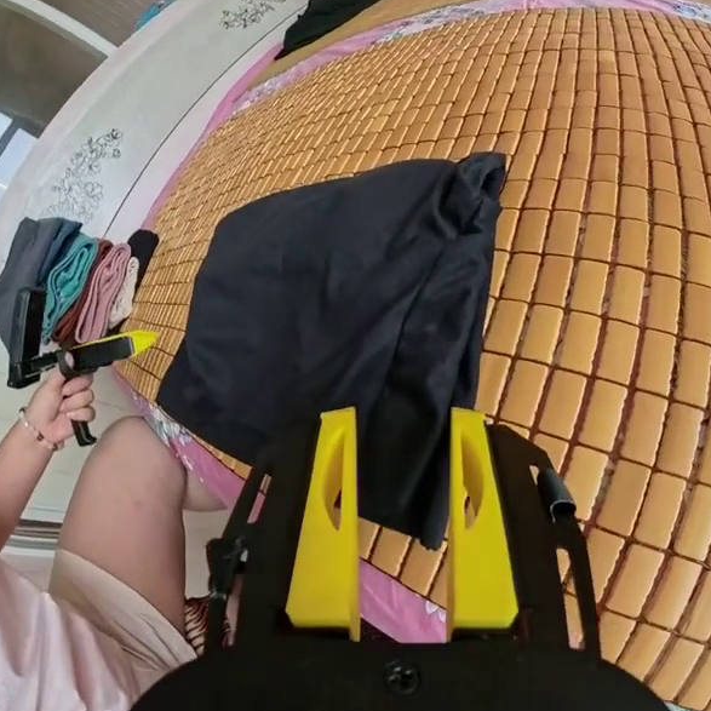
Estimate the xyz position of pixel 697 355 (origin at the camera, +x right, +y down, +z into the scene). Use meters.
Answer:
(0.165, -0.008, 0.113)

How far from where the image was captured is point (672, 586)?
8.3cm

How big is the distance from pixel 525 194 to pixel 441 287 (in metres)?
0.101

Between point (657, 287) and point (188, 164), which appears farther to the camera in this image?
point (188, 164)

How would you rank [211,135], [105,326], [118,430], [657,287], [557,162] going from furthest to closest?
[211,135], [105,326], [118,430], [557,162], [657,287]

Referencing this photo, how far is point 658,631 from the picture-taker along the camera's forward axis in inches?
3.04

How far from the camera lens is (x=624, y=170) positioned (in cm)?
16.8

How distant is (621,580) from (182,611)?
1.331 ft

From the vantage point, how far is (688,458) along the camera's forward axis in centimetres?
10.1

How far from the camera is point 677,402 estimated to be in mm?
113

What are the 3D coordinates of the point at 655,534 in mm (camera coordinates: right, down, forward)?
(134, 76, 98)

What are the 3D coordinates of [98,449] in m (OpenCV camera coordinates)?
(-0.371, 0.116, 0.400)

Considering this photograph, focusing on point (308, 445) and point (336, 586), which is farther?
point (308, 445)

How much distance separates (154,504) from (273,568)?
16.43 inches

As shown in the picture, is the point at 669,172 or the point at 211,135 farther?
the point at 211,135

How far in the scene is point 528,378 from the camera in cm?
16.1

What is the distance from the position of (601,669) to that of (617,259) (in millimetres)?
196

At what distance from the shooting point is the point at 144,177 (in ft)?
2.877

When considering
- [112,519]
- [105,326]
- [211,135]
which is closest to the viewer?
[112,519]

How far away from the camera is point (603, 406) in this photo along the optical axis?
134 millimetres

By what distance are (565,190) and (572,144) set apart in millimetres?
57

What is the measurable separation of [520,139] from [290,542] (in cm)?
31.4

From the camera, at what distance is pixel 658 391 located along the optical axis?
0.120 metres
